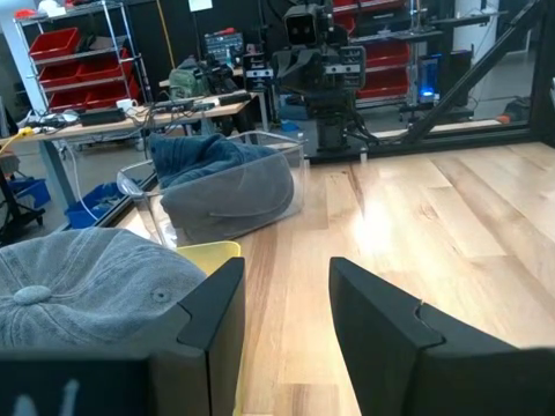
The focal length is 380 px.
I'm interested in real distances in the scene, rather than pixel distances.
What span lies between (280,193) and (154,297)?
1.146 feet

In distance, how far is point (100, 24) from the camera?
4598 millimetres

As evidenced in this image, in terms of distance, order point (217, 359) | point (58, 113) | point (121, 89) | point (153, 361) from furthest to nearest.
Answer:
point (121, 89), point (58, 113), point (217, 359), point (153, 361)

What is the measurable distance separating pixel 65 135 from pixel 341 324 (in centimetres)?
254.2

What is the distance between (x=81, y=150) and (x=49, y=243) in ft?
16.14

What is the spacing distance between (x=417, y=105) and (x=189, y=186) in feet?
13.22

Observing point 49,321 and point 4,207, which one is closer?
point 49,321

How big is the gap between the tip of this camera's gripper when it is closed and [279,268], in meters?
0.33

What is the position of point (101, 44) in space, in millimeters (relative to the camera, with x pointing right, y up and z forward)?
(-2264, 2100, 4660)

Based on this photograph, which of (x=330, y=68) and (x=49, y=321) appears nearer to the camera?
(x=49, y=321)

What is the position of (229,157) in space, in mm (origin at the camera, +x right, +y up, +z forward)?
(-66, 69, 511)

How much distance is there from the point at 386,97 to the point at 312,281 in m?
4.13

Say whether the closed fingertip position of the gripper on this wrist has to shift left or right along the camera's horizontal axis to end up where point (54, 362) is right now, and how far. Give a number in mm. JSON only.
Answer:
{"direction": "left", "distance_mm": 25}

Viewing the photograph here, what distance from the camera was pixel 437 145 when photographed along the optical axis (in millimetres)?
728

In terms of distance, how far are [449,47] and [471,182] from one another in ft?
12.13

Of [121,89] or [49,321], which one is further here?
[121,89]

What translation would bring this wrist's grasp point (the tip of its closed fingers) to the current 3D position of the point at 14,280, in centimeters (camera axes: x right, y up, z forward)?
(-15.7, -2.2, 9.7)

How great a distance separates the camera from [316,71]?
1.747 feet

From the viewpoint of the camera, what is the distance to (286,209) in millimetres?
550

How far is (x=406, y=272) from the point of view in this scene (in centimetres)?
40.0

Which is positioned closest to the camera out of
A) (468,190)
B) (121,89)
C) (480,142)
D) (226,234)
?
(226,234)

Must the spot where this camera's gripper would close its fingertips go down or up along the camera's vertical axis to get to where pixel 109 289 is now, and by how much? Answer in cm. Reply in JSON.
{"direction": "down", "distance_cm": 2.4}

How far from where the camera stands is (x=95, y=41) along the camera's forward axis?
4652mm

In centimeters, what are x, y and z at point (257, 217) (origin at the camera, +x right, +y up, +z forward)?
(-2.9, -1.4, 51.7)

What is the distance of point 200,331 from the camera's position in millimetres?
63

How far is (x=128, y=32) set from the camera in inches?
177.41

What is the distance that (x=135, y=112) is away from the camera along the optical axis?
2.35 meters
